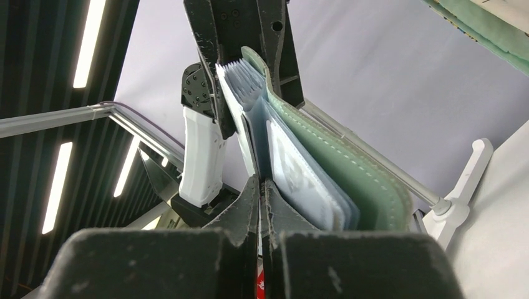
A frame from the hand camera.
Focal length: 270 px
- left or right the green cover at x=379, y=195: Right
